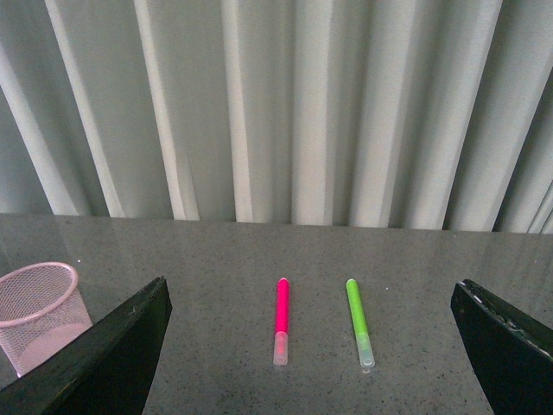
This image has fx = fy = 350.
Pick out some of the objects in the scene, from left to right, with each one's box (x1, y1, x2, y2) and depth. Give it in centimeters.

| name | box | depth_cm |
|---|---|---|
| pink mesh basket | [0, 262, 92, 377] | 33.7 |
| pink marker | [273, 278, 289, 366] | 45.1 |
| green marker | [346, 279, 375, 374] | 38.2 |

